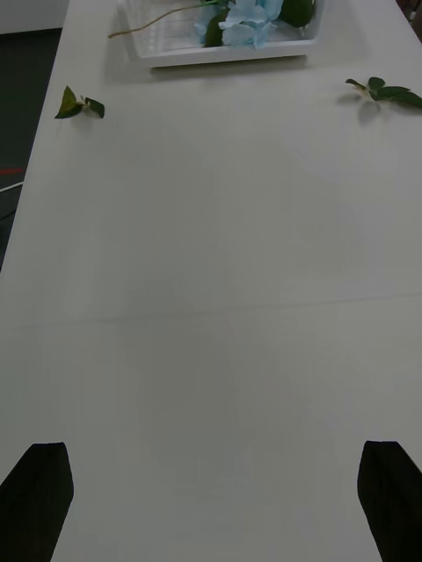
> The surface at (304,324) closer than the surface at (317,508)?
No.
> what is distance of the surface at (343,524) to the camera
I need it in mm. Reply in plain English.
The depth is 320 mm.
> How far off is the surface at (406,549) from whoever took this picture, in mm? Reply in plain English.
Around 79 mm.
> Could you check if the surface at (339,204) is closer to the camera than 700 mm?
Yes.
> How far does the camera sit from the surface at (210,82), in mm? Reply in plain English.
Approximately 643 mm.
> How far away from the viewer does the surface at (40,277) sit, in mm? Reply in plain English.
I'd say 472 mm.
